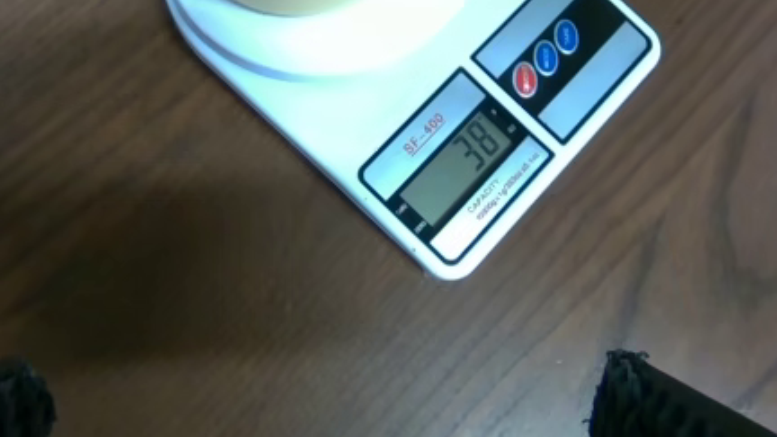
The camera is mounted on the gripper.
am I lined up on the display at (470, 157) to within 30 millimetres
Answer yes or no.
no
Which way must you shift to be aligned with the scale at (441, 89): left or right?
right
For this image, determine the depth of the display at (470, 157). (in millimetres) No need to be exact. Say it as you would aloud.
two hundred forty-six millimetres
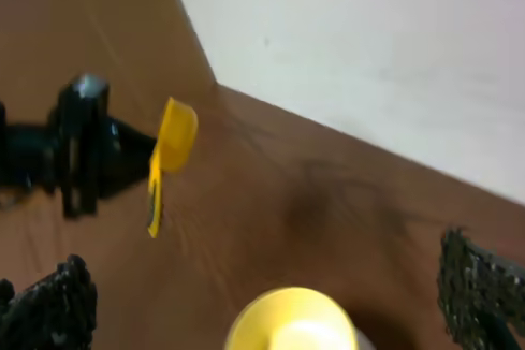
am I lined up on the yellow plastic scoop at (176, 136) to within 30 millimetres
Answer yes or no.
no
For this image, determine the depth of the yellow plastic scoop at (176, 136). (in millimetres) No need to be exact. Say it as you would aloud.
two hundred eighty-eight millimetres
